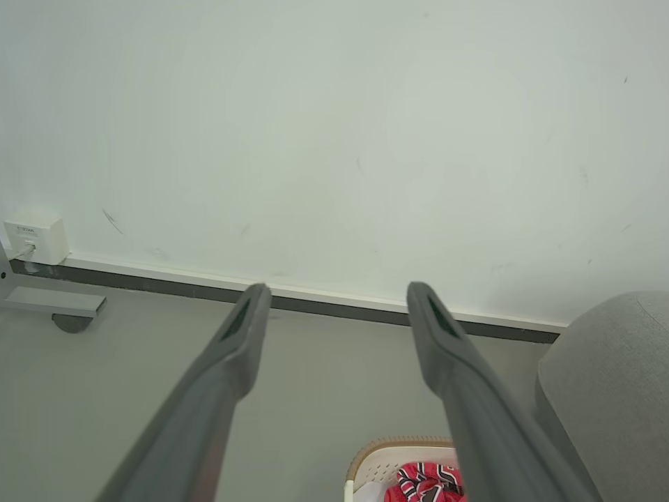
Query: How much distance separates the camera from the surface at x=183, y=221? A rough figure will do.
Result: Roughly 27in.
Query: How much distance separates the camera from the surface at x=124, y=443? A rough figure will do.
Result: Roughly 20in.
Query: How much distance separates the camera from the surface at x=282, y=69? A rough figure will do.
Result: Roughly 22in.
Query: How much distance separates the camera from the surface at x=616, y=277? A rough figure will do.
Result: Roughly 31in.
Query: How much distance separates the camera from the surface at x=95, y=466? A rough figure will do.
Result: Roughly 18in.
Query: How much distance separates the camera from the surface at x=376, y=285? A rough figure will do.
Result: Roughly 31in.
